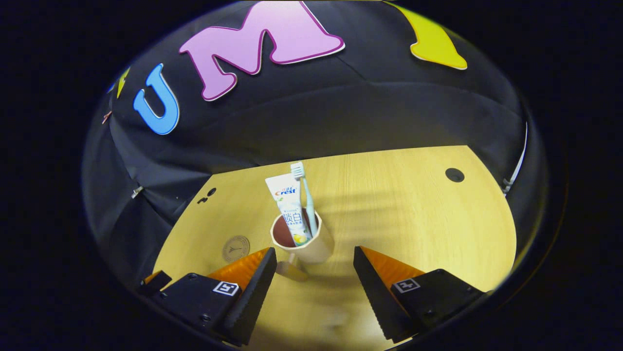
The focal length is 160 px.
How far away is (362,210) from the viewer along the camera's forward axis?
1.031 ft

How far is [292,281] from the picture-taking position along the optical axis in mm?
229

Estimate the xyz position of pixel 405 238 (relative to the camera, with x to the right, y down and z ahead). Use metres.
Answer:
(0.170, 0.120, 0.229)

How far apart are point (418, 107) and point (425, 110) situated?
0.86 inches

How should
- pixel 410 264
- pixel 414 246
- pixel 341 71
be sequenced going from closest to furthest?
pixel 410 264 → pixel 414 246 → pixel 341 71

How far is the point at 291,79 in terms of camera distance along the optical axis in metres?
0.266

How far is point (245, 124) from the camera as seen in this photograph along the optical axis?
38.2 cm

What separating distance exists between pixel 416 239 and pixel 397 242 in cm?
3.8

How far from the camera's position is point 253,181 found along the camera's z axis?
54.4 cm

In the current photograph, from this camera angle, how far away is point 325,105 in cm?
31.9

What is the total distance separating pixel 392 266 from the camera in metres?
0.090

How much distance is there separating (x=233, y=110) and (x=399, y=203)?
47.6cm

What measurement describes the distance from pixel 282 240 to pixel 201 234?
38.2cm

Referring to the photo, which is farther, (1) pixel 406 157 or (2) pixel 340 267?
(1) pixel 406 157

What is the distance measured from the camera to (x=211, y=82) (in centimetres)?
25.2

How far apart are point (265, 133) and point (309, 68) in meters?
0.238

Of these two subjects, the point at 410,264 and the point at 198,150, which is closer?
the point at 410,264

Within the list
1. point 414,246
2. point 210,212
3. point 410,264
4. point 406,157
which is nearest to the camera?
point 410,264

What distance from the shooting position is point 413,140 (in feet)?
1.215

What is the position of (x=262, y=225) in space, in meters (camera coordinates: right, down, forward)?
(-0.125, 0.131, 0.365)

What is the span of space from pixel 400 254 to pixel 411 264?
30 millimetres

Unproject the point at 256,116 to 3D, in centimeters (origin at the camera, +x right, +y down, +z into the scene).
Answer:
(-14.5, -18.5, 35.8)

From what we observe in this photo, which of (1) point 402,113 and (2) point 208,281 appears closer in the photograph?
(2) point 208,281
